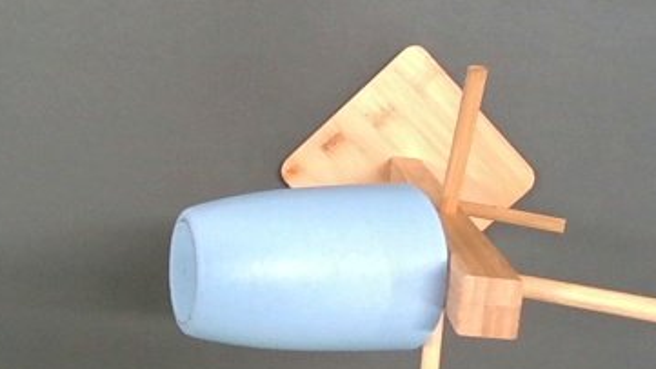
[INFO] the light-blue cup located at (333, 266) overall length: 4.5 inches
